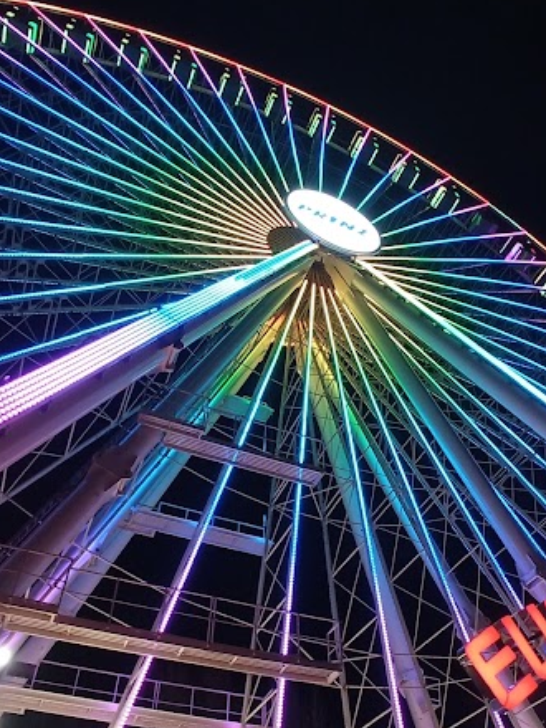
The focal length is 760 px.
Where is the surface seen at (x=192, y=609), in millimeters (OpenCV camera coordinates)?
(-3124, 9570, 29094)

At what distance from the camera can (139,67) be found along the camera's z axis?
18806 millimetres

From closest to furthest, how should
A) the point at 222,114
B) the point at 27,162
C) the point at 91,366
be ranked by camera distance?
the point at 91,366, the point at 27,162, the point at 222,114

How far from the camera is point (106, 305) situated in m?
15.5

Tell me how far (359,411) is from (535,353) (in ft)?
15.1

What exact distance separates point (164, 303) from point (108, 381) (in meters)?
4.01

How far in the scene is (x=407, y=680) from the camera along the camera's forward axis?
13917 mm

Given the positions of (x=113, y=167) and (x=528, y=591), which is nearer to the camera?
(x=528, y=591)

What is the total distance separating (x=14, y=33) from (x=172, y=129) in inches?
146

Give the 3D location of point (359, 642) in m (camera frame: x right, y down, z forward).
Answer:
(3.52, 11.31, 29.97)

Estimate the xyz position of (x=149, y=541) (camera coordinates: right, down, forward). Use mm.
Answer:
(-5246, 7590, 32103)

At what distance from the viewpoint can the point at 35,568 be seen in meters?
11.2

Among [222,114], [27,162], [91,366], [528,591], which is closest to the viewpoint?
[91,366]

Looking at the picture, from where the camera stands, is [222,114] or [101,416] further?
[222,114]

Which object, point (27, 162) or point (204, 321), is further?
point (27, 162)

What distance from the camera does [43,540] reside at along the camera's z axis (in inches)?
446

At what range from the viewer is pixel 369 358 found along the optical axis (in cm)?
1861

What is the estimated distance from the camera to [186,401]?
1393 cm

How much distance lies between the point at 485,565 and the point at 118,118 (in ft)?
42.2

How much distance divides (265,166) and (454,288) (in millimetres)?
5764

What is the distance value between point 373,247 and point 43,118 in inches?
317

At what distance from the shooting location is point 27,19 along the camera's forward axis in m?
16.9

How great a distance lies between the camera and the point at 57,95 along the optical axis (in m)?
17.3
